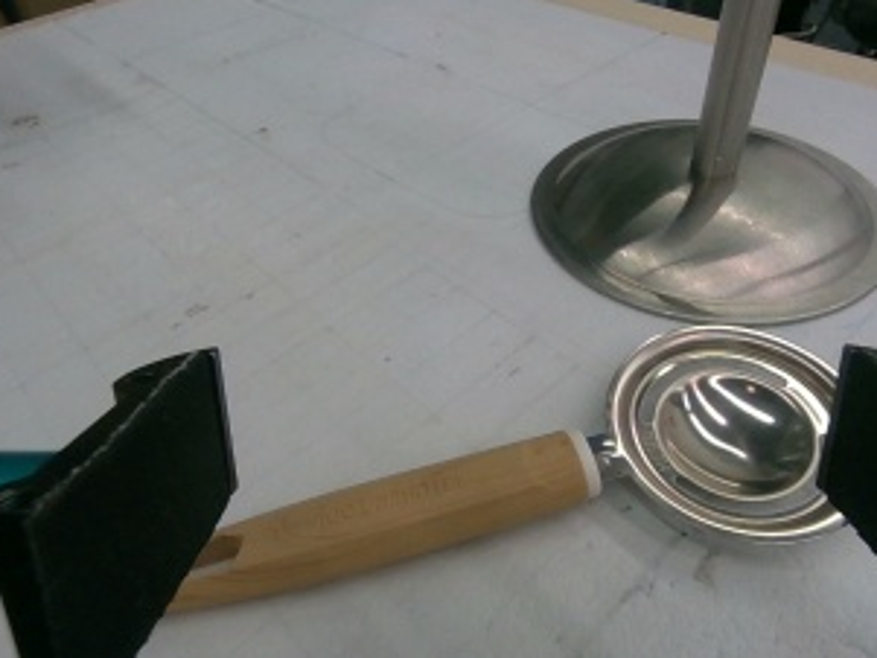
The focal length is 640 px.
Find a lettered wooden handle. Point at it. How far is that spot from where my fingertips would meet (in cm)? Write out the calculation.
Where the fingertips would meet: pixel (506, 382), depth ≈ 11.2 cm
Lettered wooden handle: pixel (409, 513), depth ≈ 15.9 cm
Ahead = object depth - fingertip depth = 15.9 - 11.2 = 4.7 cm
Right of the fingertips ≈ -2.1 cm
Down from the fingertips ≈ 3.6 cm
Total distance = sqrt(ahead^2 + right^2 + down^2) = sqrt(4.7^2 + (-2.1)^2 + 3.6^2) = 6.3 cm
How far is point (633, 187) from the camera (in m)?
0.272
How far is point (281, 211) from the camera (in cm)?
29.0
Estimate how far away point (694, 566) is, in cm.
16.3
